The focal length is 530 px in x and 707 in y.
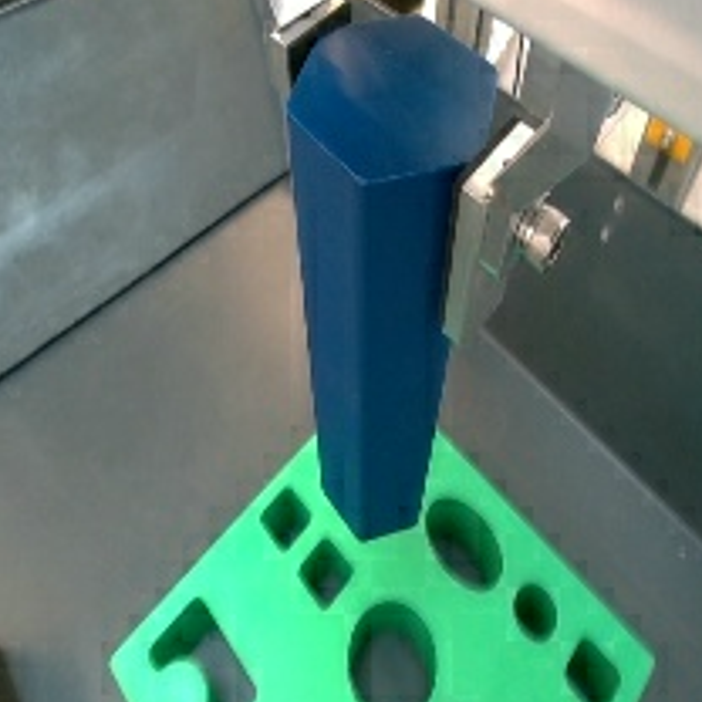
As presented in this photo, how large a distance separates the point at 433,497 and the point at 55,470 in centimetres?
30.3

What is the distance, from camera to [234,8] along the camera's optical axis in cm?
55.0

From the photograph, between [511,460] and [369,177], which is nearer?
[369,177]

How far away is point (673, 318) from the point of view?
1.138 ft

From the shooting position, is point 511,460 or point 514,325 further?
point 514,325

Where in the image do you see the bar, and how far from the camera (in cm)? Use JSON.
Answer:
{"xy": [379, 285], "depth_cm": 13.2}

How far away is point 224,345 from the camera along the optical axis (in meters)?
0.486

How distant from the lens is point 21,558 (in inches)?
15.51

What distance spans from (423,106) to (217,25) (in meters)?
0.494

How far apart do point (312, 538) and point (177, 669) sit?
97 millimetres

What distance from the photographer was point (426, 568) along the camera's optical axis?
0.334 m

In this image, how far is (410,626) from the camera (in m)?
0.340

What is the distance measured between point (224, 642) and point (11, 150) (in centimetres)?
36.5

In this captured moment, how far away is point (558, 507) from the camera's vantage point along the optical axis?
40.5cm

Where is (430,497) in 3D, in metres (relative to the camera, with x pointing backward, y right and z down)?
(-0.358, 0.054, 0.075)

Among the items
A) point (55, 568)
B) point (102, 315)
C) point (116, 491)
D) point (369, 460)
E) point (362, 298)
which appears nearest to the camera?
point (362, 298)

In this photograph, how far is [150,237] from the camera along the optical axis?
53.0 cm

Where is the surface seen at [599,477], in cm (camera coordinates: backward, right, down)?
(-41.6, 19.9, 7.6)
